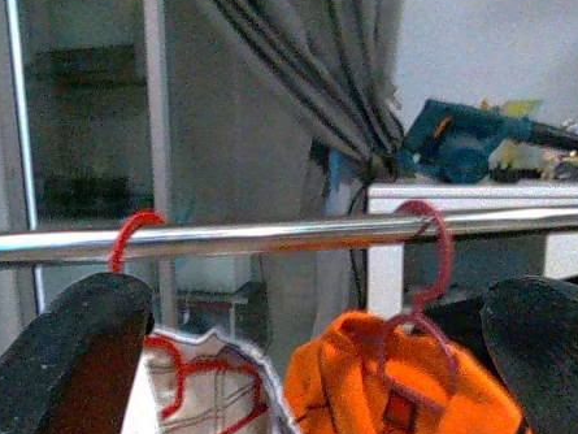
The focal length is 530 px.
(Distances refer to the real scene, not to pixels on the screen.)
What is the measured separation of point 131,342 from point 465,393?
10.65 inches

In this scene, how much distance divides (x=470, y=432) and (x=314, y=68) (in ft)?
3.348

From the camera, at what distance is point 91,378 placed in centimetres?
7.0

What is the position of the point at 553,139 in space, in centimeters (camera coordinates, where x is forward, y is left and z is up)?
(100.2, -50.5, 14.6)

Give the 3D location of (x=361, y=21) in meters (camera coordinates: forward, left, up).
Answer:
(1.161, -0.159, 0.426)

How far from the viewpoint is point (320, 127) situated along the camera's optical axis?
1.229m

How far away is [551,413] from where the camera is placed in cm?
8.2

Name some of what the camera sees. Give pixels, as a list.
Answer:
- rail (252, 237)

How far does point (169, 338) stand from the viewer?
0.318 meters

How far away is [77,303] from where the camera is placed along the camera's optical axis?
79 millimetres

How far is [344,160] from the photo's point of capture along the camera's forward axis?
1276mm

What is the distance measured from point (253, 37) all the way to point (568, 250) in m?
0.807

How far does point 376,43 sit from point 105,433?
1193 mm

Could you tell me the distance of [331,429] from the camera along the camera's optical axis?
37.7cm

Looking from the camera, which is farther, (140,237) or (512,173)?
(512,173)

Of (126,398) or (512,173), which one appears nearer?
(126,398)

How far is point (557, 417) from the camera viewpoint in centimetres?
8.1

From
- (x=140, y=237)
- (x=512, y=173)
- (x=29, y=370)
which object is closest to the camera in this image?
(x=29, y=370)
